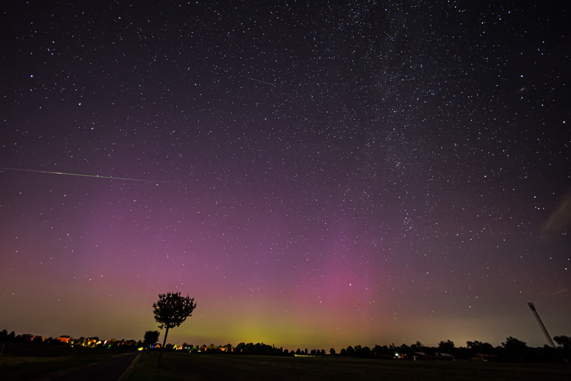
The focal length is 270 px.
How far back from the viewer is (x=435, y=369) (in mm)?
37594

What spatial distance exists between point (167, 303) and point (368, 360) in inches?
2209

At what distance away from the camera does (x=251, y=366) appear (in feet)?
119

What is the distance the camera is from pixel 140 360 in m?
41.7

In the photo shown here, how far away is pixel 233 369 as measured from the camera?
3047cm

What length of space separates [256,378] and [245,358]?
159 ft

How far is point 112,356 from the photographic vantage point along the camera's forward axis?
5156 cm

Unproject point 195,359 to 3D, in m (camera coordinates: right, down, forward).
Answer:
(-17.19, 32.18, 50.97)

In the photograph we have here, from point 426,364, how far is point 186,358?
4918cm

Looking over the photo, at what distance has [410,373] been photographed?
30.2 meters

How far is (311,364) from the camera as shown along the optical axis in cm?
4703

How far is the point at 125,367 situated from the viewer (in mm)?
28828

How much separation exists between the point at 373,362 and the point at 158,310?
51435mm

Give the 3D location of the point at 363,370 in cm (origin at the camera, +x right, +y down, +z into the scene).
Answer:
(973, 2267, 3362)

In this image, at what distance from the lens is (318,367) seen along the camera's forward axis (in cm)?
3922

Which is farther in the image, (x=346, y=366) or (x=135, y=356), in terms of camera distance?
(x=135, y=356)

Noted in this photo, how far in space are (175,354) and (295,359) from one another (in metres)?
36.2

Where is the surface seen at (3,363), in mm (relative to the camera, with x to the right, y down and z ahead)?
(-26294, 16123, 24984)

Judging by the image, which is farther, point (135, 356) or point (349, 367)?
point (135, 356)

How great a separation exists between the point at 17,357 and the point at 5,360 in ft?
28.9
